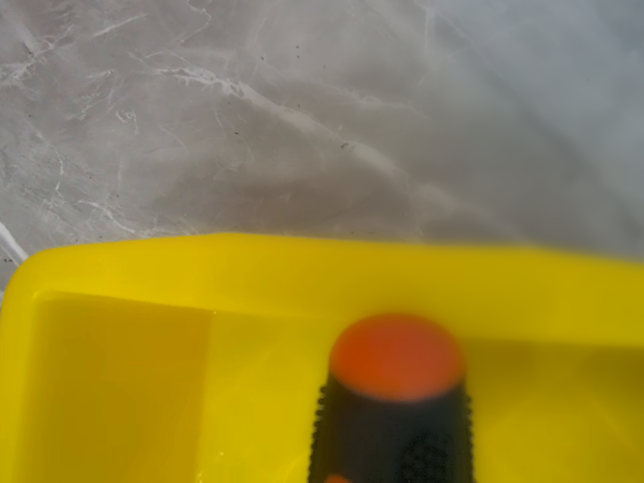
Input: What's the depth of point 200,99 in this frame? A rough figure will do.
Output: Around 204 millimeters.
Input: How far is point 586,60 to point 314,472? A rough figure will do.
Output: Around 152 millimeters.
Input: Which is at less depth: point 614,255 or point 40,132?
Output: Point 614,255.
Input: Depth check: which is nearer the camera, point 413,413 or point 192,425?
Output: Point 413,413.
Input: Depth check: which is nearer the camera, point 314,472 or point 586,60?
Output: Point 314,472.
